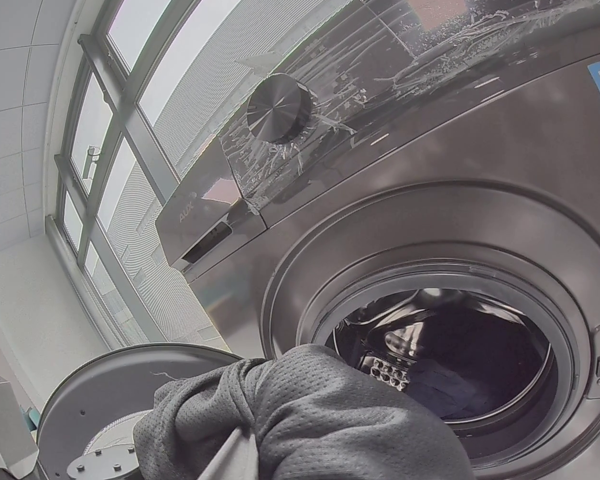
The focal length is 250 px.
What's the distance to pixel x=43, y=256 from the camera position?
(A) 162.9 cm
(B) 105.9 cm
(C) 68.8 cm
(D) 250.6 cm
=> D
What's the depth to pixel x=389, y=229?
(A) 33.1 cm
(B) 52.2 cm
(C) 13.3 cm
(D) 21.0 cm
=> D
Pixel x=464, y=152 vs pixel x=137, y=92, which is nearer the lens?
(A) pixel x=137, y=92
(B) pixel x=464, y=152
=> B
Is pixel x=156, y=464 located more distant from the camera compared to pixel x=183, y=71?
(A) No
(B) Yes
=> A
Find the real distance, not the image one, between pixel x=43, y=256 and pixel x=156, y=464.
(A) 172.8 cm
(B) 439.1 cm
(C) 275.4 cm
(D) 700.0 cm
=> B
What depth does the camera see pixel x=306, y=211 at?
(A) 16.2 cm
(B) 33.9 cm
(C) 23.4 cm
=> C
